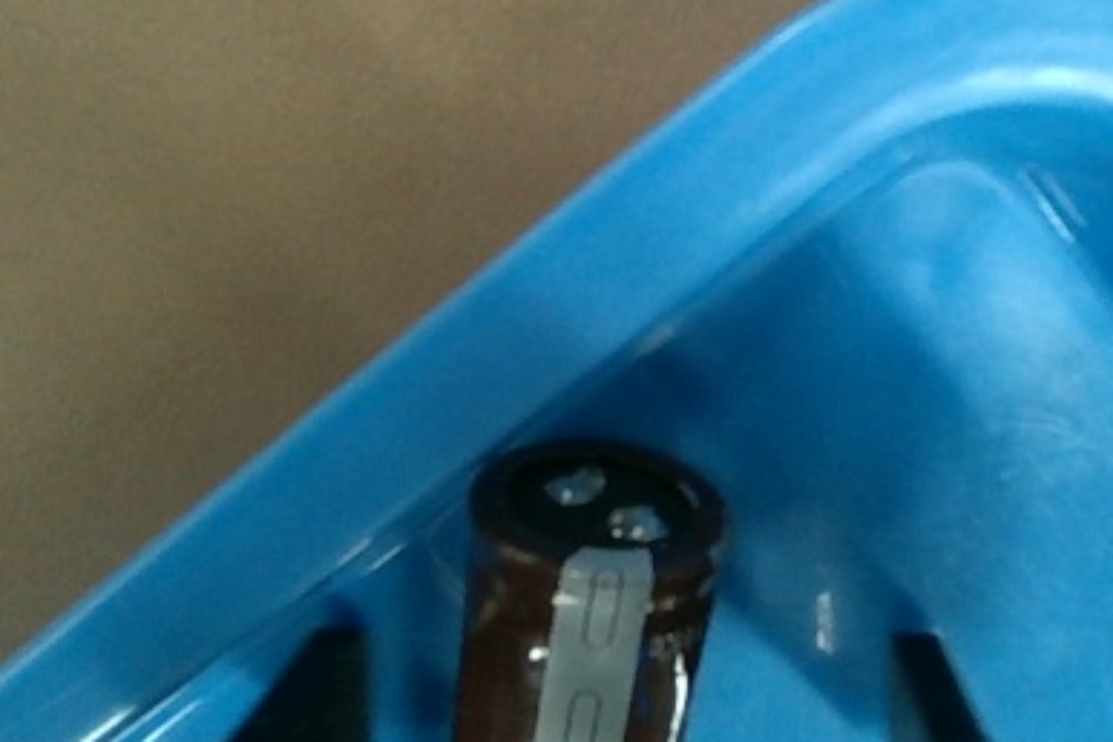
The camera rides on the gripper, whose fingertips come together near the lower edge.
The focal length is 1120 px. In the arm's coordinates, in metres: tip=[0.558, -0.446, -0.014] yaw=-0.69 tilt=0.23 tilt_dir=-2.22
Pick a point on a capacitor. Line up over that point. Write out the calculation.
Capacitor: at (576, 714)
Spot straight below the gripper: (626, 712)
Error right in the image ≈ -0.002 m
Error up in the image ≈ 0.029 m
Image right, in the arm's axes = (cos(yaw), sin(yaw)) = (cos(-0.69), sin(-0.69)) = (0.771, -0.637)
Image up, in the arm's axes = (-sin(yaw), cos(yaw)) = (0.637, 0.771)
Move = error right × image right + error up × image up = -0.002 × (0.771, -0.637) + 0.029 × (0.637, 0.771) = (0.017, 0.024) m
New position = tip + move = (0.558, -0.446) + (0.017, 0.024) = (0.575, -0.422) m
Distance to move = √(0.017² + 0.024²) = 0.029 m
Already lined up (within 0.02 m)? 0.029 ≥ 0.02, so no
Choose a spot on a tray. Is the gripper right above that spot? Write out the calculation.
Tray: at (1062, 53)
Spot straight below the gripper: (626, 712)
Error right in the image ≈ 0.043 m
Error up in the image ≈ 0.099 m
Image right, in the arm's axes = (cos(yaw), sin(yaw)) = (cos(-0.69), sin(-0.69)) = (0.771, -0.637)
Image up, in the arm's axes = (-sin(yaw), cos(yaw)) = (0.637, 0.771)
Move = error right × image right + error up × image up = 0.043 × (0.771, -0.637) + 0.099 × (0.637, 0.771) = (0.096, 0.049) m
New position = tip + move = (0.558, -0.446) + (0.096, 0.049) = (0.654, -0.397) m
Distance to move = √(0.096² + 0.049²) = 0.108 m
Lined up (within 0.02 m)? 0.108 ≥ 0.02, so no
